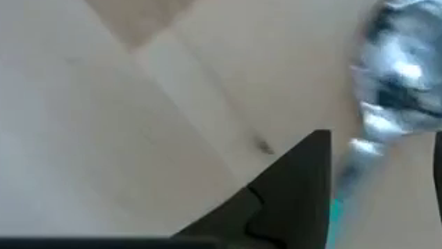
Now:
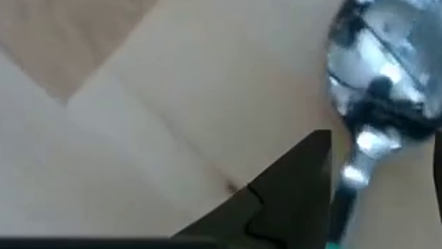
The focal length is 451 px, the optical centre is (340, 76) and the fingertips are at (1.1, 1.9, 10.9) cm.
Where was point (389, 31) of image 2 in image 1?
[413, 35]
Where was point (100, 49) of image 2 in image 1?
[167, 10]
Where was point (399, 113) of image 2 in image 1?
[412, 104]
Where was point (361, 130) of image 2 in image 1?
[375, 113]
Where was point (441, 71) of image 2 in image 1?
out of view
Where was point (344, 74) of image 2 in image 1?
[368, 64]
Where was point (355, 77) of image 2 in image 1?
[376, 69]
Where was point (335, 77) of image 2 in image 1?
[362, 66]
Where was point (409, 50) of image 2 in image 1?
[426, 52]
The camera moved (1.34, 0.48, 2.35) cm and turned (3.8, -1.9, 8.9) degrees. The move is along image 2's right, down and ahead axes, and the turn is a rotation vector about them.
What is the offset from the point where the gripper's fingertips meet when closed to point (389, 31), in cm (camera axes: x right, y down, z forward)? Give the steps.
In image 1: (413, 35)
Lens distortion: small
Corrected for the turn = (413, 35) rotated by (-3.8, 1.9, -8.9) degrees = (423, 53)
Shift in x = 423 - 389 = 34 px
Pixels from centre = 423 - 340 = 83 px
Depth = (focal length · move right - pixels from centre · move ahead) / shift = (451 · 1.34 - 83 · 2.35) / 34 = (604.34 - 195.05) / 34 = 409.29 / 34 = 12.0 cm
Right of the camera = (x - centre x) · depth / focal length = (389 - 340) · 12.0 / 451 = 1.3 cm
Down from the camera = (y - centre y) · depth / focal length = (31 - 76) · 12.0 / 451 = -1.2 cm
Offset = (right, down, depth) - fingertips = (1.3, -1.2, 12.0) - (1.1, 1.9, 10.9) = (0.2, -3.1, 1.1) cm
Between the fingers? no
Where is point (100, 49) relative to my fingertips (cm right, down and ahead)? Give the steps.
In image 1: (167, 10)
Lens distortion: small
Corrected for the turn = (167, 10) rotated by (-3.8, 1.9, -8.9) degrees = (179, 67)
Shift in x = 179 - 100 = 79 px
Pixels from centre = 179 - 340 = -161 px
Depth = (focal length · move right - pixels from centre · move ahead) / shift = (451 · 1.34 - (-161) · 2.35) / 79 = (604.34 - (-378.35)) / 79 = 982.69 / 79 = 12.4 cm
Right of the camera = (x - centre x) · depth / focal length = (100 - 340) · 12.4 / 451 = -6.6 cm
Down from the camera = (y - centre y) · depth / focal length = (49 - 76) · 12.4 / 451 = -0.7 cm
Offset = (right, down, depth) - fingertips = (-6.6, -0.7, 12.4) - (1.1, 1.9, 10.9) = (-7.7, -2.6, 1.5) cm
Between the fingers? no
